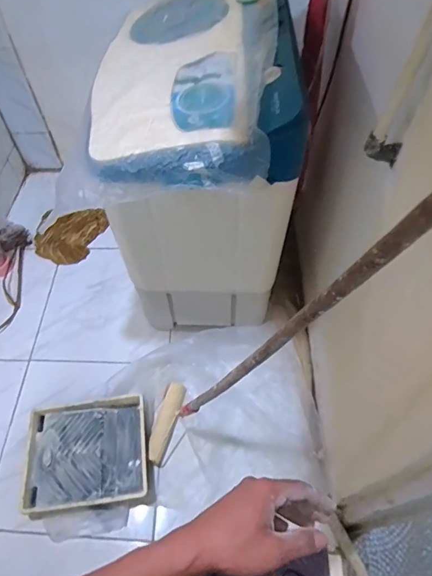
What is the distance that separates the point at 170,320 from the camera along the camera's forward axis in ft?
4.937

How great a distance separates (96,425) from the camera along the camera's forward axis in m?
1.318

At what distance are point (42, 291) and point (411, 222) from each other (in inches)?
59.35

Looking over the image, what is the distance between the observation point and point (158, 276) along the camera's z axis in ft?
3.930

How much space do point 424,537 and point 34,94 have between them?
2217 millimetres

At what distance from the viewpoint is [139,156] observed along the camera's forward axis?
0.799 metres

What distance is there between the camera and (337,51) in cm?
107.0

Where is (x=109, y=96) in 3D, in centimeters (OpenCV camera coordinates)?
(-25.8, -46.4, 93.8)

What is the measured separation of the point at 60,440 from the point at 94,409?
0.128 meters

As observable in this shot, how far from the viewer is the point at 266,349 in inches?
28.72

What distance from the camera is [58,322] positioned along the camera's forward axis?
156.8 centimetres

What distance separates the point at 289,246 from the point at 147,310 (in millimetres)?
558

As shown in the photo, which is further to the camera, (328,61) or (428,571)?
(428,571)

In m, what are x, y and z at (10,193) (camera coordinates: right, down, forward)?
(-0.974, -0.448, 1.849)

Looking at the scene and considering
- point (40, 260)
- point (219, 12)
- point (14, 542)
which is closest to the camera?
point (219, 12)

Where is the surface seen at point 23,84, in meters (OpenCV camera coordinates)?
(-0.874, -0.923, 1.727)

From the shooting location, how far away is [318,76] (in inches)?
41.09

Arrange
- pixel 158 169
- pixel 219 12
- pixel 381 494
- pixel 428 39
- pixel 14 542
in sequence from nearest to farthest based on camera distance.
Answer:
1. pixel 428 39
2. pixel 158 169
3. pixel 381 494
4. pixel 219 12
5. pixel 14 542

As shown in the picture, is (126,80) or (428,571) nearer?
(126,80)

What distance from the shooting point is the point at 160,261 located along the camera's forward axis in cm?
113.2

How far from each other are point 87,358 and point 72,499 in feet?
1.475

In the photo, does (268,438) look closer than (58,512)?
No

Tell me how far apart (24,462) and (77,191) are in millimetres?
894
